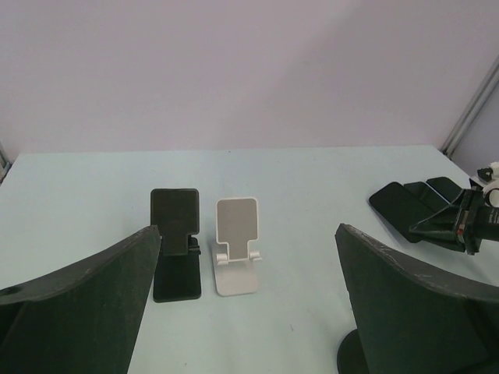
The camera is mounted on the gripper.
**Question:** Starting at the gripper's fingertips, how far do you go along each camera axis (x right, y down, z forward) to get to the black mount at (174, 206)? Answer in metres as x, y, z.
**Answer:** (-0.109, 0.007, 0.285)

